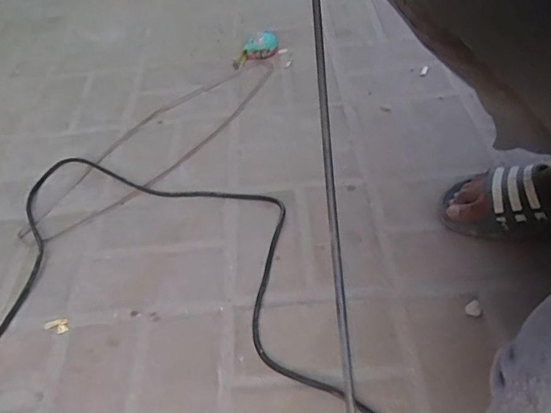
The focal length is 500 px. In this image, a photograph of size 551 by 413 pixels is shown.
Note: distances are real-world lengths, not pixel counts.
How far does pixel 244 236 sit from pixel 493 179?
1.153ft

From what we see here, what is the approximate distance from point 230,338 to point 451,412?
25.8cm

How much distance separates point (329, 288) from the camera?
2.083ft

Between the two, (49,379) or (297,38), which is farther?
(297,38)

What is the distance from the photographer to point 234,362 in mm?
579

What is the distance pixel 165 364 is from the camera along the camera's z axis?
1.925 feet

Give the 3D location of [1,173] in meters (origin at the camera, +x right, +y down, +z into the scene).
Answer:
(-0.470, -0.057, 0.856)

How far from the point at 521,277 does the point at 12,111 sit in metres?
0.94

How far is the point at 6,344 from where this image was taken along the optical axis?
623mm

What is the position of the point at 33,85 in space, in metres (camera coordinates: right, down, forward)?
(-0.511, -0.256, 1.051)

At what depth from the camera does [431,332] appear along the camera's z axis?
1.904ft

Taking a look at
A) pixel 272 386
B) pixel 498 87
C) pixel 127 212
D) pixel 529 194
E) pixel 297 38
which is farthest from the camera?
pixel 297 38

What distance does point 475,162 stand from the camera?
779mm

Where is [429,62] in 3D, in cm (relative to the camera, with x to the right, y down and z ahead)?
(29.6, -27.9, 96.2)

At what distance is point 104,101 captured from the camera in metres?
1.02

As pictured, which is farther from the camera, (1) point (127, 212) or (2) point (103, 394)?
(1) point (127, 212)

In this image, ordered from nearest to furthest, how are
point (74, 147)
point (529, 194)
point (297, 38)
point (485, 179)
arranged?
point (529, 194) → point (485, 179) → point (74, 147) → point (297, 38)

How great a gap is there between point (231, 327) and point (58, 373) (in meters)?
0.21

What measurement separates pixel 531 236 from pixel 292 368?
355mm

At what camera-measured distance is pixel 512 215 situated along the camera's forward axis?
0.64 meters

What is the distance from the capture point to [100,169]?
0.85 meters

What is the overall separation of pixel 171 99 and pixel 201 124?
0.10m
